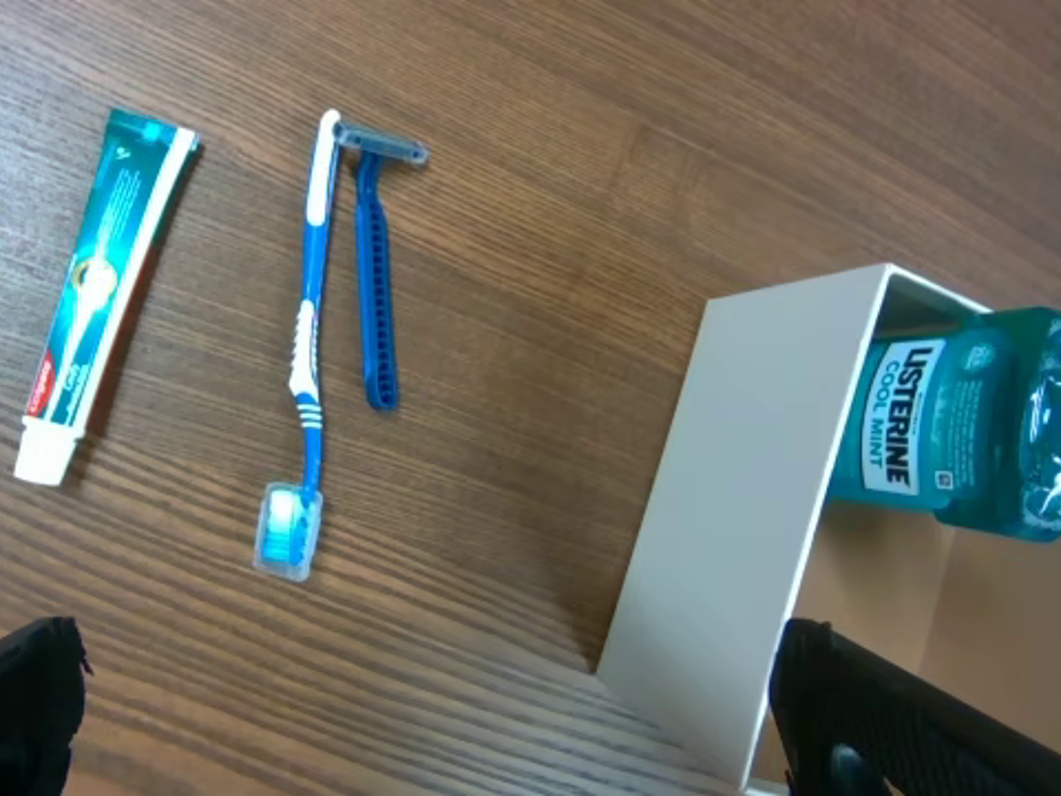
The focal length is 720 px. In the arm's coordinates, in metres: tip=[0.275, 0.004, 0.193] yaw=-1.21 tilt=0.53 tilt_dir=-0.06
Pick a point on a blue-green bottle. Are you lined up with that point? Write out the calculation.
Blue-green bottle: at (993, 412)
Spot straight below the gripper: (312, 495)
Offset right in the picture ≈ 0.203 m
Offset up in the picture ≈ 0.034 m
Picture right, in the arm's axes = (cos(yaw), sin(yaw)) = (cos(-1.21), sin(-1.21)) = (0.353, -0.936)
Picture up, in the arm's axes = (-sin(yaw), cos(yaw)) = (0.936, 0.353)
Move = offset right · picture right + offset up · picture up = 0.203 · (0.353, -0.936) + 0.034 · (0.936, 0.353) = (0.103, -0.178) m
Goal = tip + move = (0.275, 0.004) + (0.103, -0.178) = (0.378, -0.174) m
Distance to move = √(0.103² + (-0.178)²) = 0.206 m
Lined up (within 0.02 m)? 0.206 ≥ 0.02, so no
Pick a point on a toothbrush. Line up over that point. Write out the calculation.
Toothbrush: at (290, 516)
Spot straight below the gripper: (312, 495)
Offset right in the picture ≈ -0.009 m
Offset up in the picture ≈ -0.009 m
Picture right, in the arm's axes = (cos(yaw), sin(yaw)) = (cos(-1.21), sin(-1.21)) = (0.353, -0.936)
Picture up, in the arm's axes = (-sin(yaw), cos(yaw)) = (0.936, 0.353)
Move = offset right · picture right + offset up · picture up = -0.009 · (0.353, -0.936) + (-0.009) · (0.936, 0.353) = (-0.012, 0.005) m
Goal = tip + move = (0.275, 0.004) + (-0.012, 0.005) = (0.263, 0.009) m
Distance to move = √((-0.012)² + 0.005²) = 0.013 m
Lined up already (within 0.02 m)? 0.013 < 0.02, so yes
